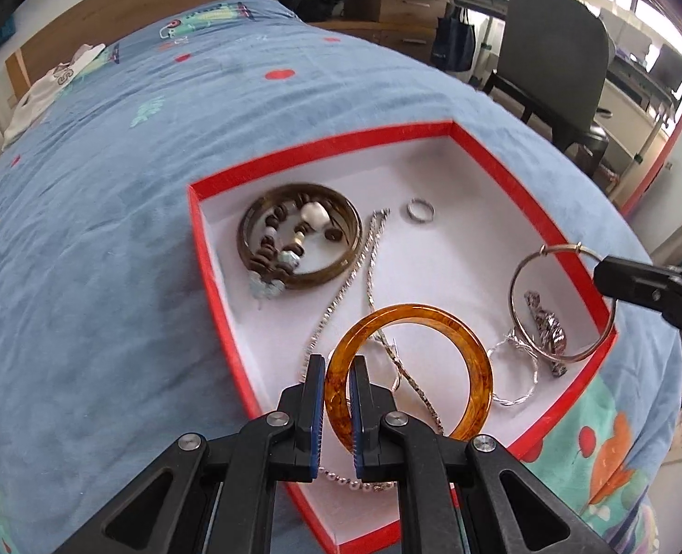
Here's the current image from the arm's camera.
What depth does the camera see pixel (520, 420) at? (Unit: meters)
Maybe 0.125 m.
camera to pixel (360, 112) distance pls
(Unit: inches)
Close to 10.2 in.
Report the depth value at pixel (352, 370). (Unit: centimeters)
That's 10.7 cm.
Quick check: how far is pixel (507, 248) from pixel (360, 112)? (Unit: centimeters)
About 19.5 cm.
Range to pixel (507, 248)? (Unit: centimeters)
Pixel (507, 248) sits about 18.1 cm away.
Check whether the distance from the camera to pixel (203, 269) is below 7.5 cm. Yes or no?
no
